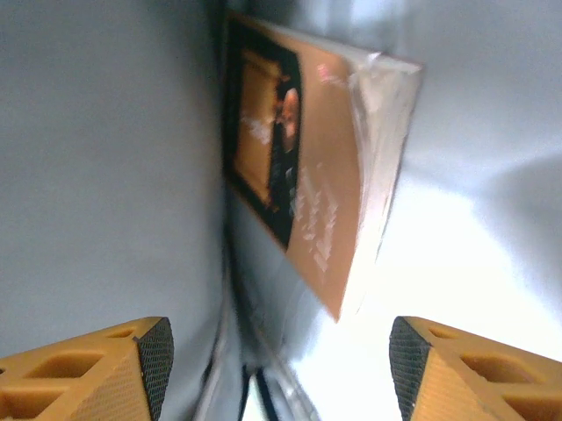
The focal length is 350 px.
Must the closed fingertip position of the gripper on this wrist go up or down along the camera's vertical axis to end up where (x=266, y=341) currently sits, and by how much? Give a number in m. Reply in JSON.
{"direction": "down", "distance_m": 0.086}

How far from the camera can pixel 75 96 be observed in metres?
0.15

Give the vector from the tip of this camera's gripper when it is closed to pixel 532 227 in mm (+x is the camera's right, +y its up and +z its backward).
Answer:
(83, 28, -19)

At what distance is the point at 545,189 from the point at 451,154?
34 mm

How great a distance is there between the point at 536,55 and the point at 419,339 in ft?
0.30

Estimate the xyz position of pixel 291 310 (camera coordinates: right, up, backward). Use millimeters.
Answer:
(9, -78, -266)

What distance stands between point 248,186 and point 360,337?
147mm

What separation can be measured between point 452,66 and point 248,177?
0.600 ft

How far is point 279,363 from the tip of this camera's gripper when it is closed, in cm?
22.6

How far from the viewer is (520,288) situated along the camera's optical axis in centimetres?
12.0

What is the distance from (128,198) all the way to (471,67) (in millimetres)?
163

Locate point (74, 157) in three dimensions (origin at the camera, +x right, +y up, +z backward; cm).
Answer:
(-9.2, 2.3, -15.4)

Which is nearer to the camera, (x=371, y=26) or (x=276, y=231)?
(x=371, y=26)

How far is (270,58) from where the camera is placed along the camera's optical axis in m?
0.21

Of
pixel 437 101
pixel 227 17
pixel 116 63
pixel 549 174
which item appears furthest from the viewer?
pixel 227 17

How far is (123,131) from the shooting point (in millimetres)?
173

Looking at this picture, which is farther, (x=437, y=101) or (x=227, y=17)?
(x=227, y=17)

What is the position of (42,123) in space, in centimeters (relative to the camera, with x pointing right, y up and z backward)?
(-9.9, 3.6, -14.3)

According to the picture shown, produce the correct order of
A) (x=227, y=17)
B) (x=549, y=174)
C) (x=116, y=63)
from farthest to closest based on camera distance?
(x=227, y=17) → (x=116, y=63) → (x=549, y=174)

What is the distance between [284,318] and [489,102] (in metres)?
0.21

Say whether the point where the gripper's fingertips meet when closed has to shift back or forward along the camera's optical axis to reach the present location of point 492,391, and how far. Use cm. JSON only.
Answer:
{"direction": "back", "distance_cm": 3.7}

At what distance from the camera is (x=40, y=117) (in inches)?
5.60

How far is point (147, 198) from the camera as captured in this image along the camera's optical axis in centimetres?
18.9

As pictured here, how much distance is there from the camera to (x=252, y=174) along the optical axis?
0.28m

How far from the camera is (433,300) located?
0.501 feet

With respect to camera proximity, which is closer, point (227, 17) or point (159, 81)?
point (159, 81)

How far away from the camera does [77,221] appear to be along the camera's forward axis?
158 millimetres
